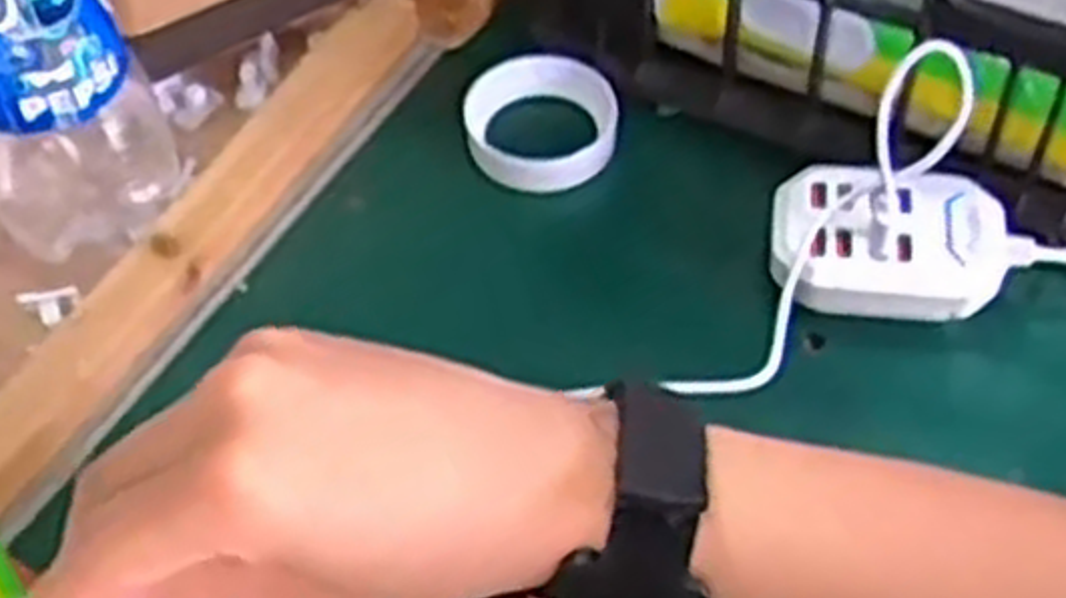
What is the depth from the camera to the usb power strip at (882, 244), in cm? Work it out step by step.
Edge pixels: (769, 230), (1028, 246)
Actual size across the view ≈ 8.6 cm
Size in the image = sqrt((1028 - 769)^2 + (246 - 230)^2) = 259 px
Focal length ≈ 1420 px
Distance from the camera = focal length * actual size / size in the image = 1420 * 8.6 / 259 = 47.2 cm
